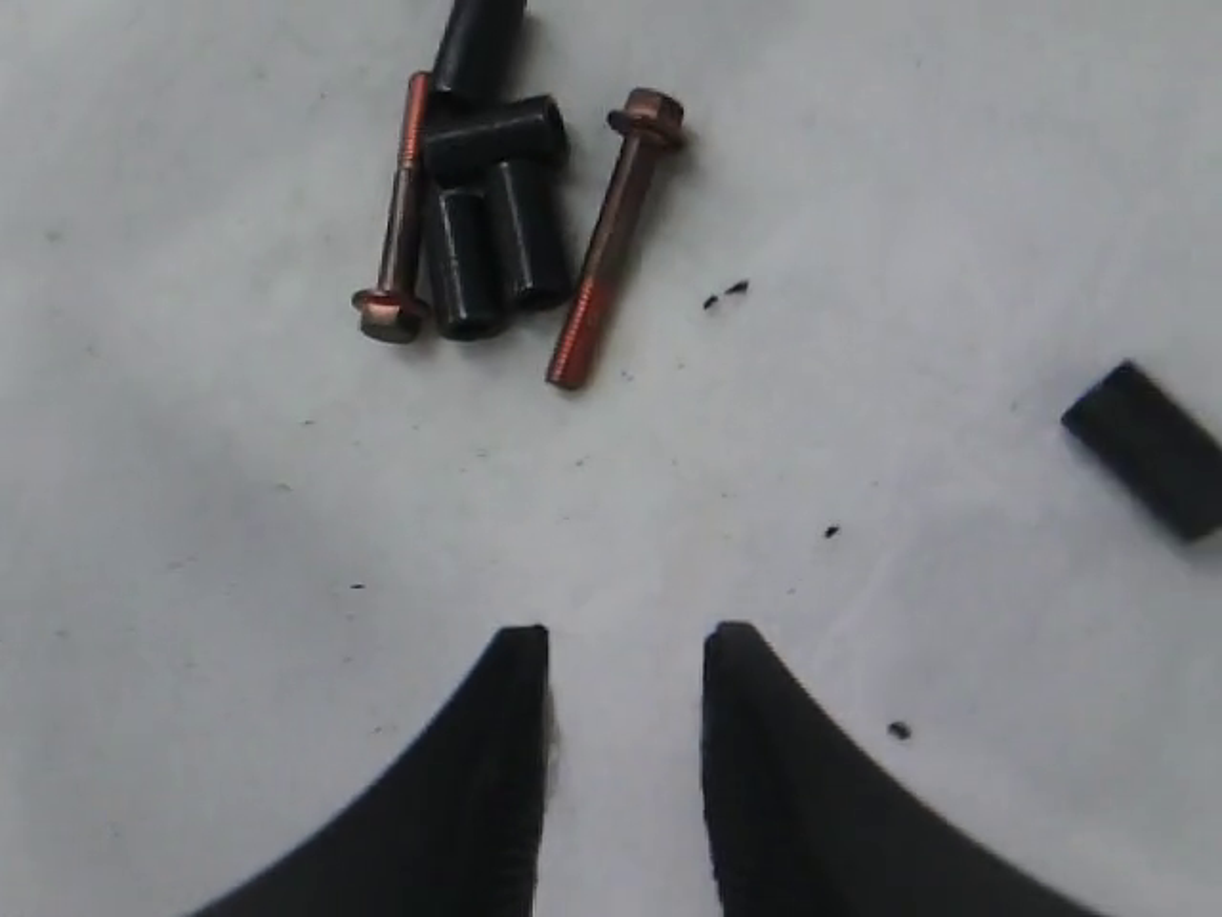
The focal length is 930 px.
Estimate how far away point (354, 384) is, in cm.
24.1
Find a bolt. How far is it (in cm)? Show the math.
Location: (652, 115)
Edge pixels: (585, 382), (654, 90)
Apparent size = sqrt((654 - 585)**2 + (382 - 90)**2) = 300 px
True size ~ 6.8 cm
Distance = focal length * true size / apparent size = 930 * 6.8 / 300 = 21.1 cm
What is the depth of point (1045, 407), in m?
0.192
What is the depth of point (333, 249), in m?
0.247
